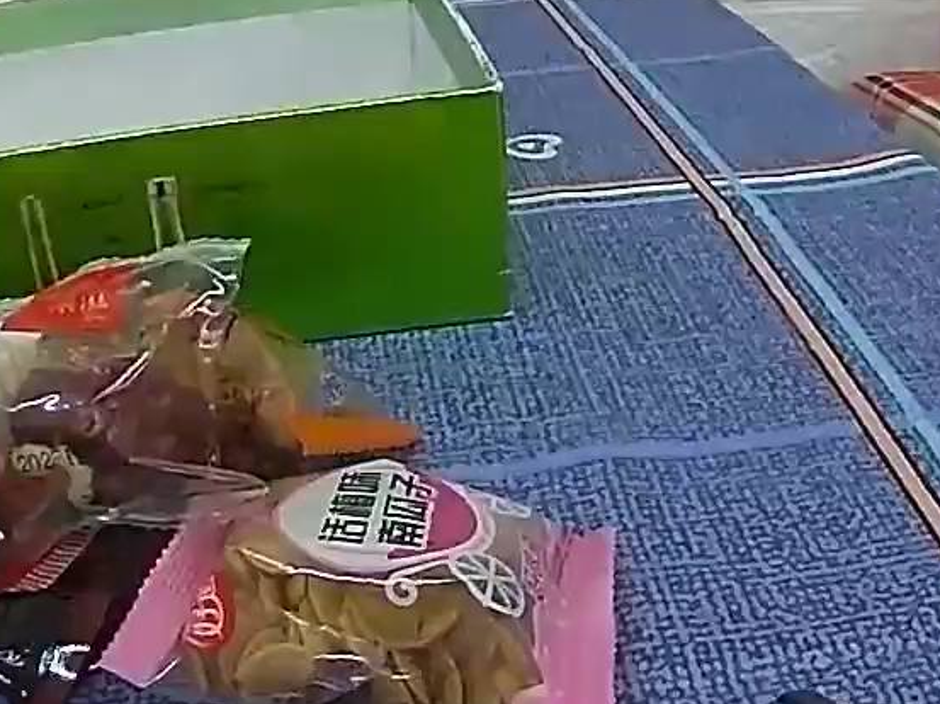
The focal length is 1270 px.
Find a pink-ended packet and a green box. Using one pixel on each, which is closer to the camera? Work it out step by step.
Pink-ended packet: at (430, 606), depth ~ 21.3 cm
Green box: at (184, 84), depth ~ 52.6 cm
Depths: 21.3 < 52.6
Closer to the camera: pink-ended packet
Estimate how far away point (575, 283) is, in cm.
38.3
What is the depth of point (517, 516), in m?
0.236
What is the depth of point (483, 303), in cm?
36.4
